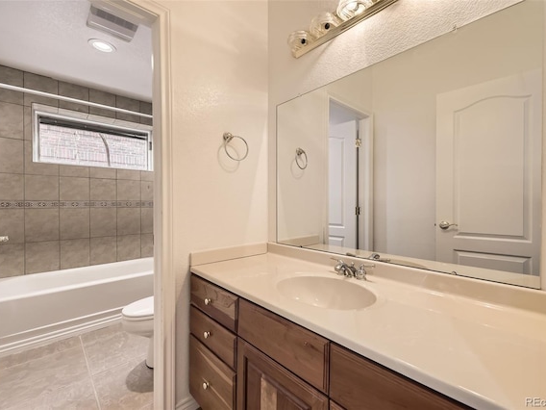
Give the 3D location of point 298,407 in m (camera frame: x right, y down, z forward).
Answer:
(0.08, 0.60, 0.73)

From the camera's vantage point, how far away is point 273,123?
5.28ft

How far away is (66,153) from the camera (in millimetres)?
2758

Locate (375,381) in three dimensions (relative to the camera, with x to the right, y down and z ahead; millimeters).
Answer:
(233, 400, 553)

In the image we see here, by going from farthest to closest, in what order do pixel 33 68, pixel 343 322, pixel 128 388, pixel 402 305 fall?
pixel 33 68
pixel 128 388
pixel 402 305
pixel 343 322

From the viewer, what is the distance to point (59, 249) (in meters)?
2.65

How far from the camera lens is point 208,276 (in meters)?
1.15

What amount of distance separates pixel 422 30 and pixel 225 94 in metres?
0.99

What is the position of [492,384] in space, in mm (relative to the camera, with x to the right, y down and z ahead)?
(396, 323, 433)

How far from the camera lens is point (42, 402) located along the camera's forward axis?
56.3 inches

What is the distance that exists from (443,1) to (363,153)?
2.07 ft

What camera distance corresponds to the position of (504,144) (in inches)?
32.2

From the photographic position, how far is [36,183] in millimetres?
2513

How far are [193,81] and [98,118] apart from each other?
2222 mm

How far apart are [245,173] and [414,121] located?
94cm

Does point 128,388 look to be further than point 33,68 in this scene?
No

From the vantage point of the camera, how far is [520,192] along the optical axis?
78 cm

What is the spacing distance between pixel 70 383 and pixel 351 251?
6.24 ft

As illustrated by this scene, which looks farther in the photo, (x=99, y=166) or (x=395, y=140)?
(x=99, y=166)

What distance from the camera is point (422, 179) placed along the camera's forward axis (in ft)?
3.36

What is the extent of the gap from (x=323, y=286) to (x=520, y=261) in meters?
0.70

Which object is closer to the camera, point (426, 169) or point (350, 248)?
point (426, 169)

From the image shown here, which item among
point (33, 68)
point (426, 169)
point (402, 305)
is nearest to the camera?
point (402, 305)
